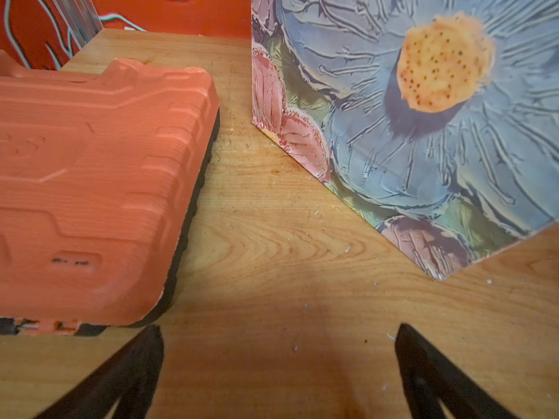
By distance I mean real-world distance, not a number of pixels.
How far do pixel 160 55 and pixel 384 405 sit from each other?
422mm

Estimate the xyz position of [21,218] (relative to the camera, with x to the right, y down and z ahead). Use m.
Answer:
(-0.128, 0.004, 0.116)

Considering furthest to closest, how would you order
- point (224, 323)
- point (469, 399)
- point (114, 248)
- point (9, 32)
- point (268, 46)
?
1. point (9, 32)
2. point (268, 46)
3. point (224, 323)
4. point (114, 248)
5. point (469, 399)

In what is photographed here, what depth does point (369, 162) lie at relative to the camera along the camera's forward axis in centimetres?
15.5

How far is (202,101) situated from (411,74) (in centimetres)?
13.9

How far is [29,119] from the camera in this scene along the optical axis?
0.504 feet

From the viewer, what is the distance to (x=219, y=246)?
173mm

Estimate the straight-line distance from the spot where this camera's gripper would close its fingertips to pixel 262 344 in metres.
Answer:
0.05

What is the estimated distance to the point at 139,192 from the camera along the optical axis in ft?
0.42

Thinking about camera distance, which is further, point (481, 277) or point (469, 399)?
point (481, 277)

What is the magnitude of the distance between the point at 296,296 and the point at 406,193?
0.308ft

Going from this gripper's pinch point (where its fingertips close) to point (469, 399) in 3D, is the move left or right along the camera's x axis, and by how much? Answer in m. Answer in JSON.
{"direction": "right", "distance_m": 0.049}

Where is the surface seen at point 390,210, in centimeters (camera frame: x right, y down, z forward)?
(7.8, 0.0, 16.6)

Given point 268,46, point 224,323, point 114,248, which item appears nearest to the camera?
point 114,248

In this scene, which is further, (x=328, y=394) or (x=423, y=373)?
(x=328, y=394)

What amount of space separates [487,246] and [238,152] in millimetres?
194

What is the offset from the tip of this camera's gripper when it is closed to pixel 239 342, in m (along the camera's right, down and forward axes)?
(-0.023, 0.026, 0.045)

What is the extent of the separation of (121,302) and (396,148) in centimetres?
15.6

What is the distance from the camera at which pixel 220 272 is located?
0.16 metres

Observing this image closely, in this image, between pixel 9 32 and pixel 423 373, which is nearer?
pixel 423 373

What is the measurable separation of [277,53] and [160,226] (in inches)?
5.33

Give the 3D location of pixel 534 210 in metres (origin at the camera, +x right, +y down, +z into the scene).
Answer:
(0.111, 0.000, 0.103)

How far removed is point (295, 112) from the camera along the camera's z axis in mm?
184

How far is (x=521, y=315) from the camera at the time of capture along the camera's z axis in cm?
15.8

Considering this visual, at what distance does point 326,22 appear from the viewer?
0.411 feet

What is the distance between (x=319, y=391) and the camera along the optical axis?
5.16 inches

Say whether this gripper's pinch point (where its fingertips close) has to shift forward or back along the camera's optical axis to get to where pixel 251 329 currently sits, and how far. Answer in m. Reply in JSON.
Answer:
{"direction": "forward", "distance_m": 0.049}
